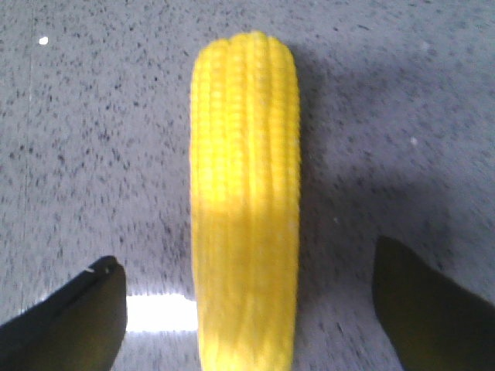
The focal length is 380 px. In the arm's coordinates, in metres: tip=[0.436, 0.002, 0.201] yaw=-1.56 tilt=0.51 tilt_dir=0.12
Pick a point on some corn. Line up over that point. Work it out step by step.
Corn: pixel (244, 93)
Spot straight below the gripper: (260, 268)
Gap right in the picture: about -0.004 m
Gap up in the picture: about 0.073 m
Picture right, in the arm's axes = (cos(yaw), sin(yaw)) = (cos(-1.56), sin(-1.56)) = (0.011, -1.000)
Picture up, in the arm's axes = (-sin(yaw), cos(yaw)) = (1.000, 0.011)
Move = gap right * picture right + gap up * picture up = -0.004 * (0.011, -1.000) + 0.073 * (1.000, 0.011) = (0.073, 0.005) m
Goal = tip + move = (0.436, 0.002) + (0.073, 0.005) = (0.509, 0.007) m
Distance to move = sqrt(0.073^2 + 0.005^2) = 0.073 m
Already lined up (within 0.02 m)? 0.073 >= 0.02, so no
